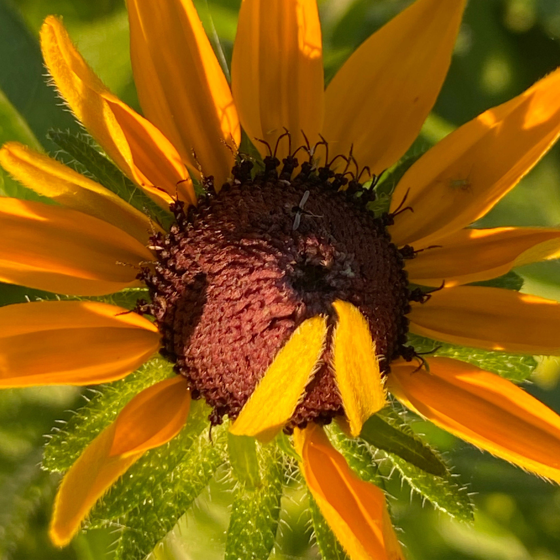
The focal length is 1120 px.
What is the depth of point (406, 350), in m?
0.076
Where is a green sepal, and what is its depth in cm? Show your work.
Location: (99, 415)
Edges: (42, 466), (162, 359)
Span in pixels = √((162 − 42)² + (466 − 359)²) = 161 px
Physical span ≈ 1.0 cm
Depth = focal length × physical span / span in pixels = 1120 × 1.0 / 161 = 7.0 cm
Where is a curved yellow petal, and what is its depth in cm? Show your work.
Location: (115, 121)
Edges: (41, 29), (190, 202)
Span in pixels = √((190 − 41)² + (202 − 29)²) = 228 px
Physical span ≈ 1.4 cm
Depth = focal length × physical span / span in pixels = 1120 × 1.4 / 228 = 6.9 cm
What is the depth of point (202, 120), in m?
0.078
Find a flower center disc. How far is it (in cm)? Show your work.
Location: (271, 285)
Edges: (162, 330), (390, 241)
Span in pixels = √((390 − 162)² + (330 − 241)²) = 245 px
Physical span ≈ 1.6 cm
Depth = focal length × physical span / span in pixels = 1120 × 1.6 / 245 = 7.3 cm
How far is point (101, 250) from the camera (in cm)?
7.4
